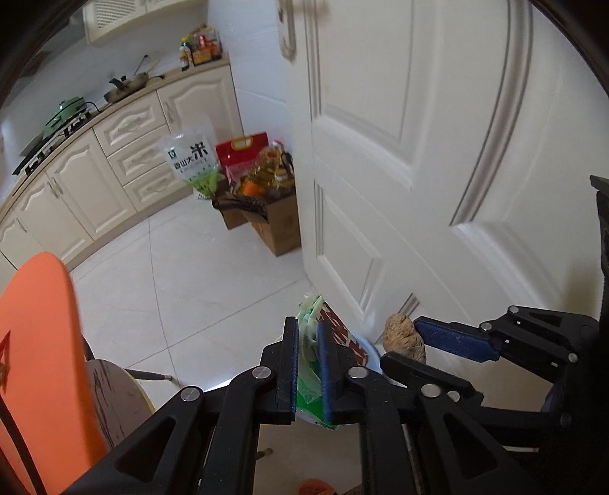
In terms of distance from the camera, does the spot at pixel x=480, y=335 exceed the spot at pixel x=147, y=350? -> No
I'd like the distance from the camera to the spot at pixel x=144, y=333. Reply in plain English. -> The picture puts the spot at pixel x=144, y=333 at a depth of 90.0 cm.
In this picture, how far from the camera is the spot at pixel x=305, y=397? Reply in plain English. -> Judging by eye, the spot at pixel x=305, y=397 is 12.6 cm from the camera.
What's the z-distance of the spot at pixel x=286, y=312 from the camera? Reply in plain English. -> From the viewpoint of this photo, the spot at pixel x=286, y=312 is 93.6 cm away.
Where along the depth axis is the spot at pixel x=301, y=154, counting from the camera? Reply in plain English. -> In camera coordinates, the spot at pixel x=301, y=154 has a depth of 48.5 cm.
The spot at pixel x=305, y=397 and the spot at pixel x=480, y=335: distance? Reply in plain English. -> As the crow flies, the spot at pixel x=305, y=397 to the spot at pixel x=480, y=335 is 10.4 cm.
So how far away from us is the spot at pixel x=223, y=347 in this picture? Reply in plain English. -> The spot at pixel x=223, y=347 sits 86.0 cm from the camera.
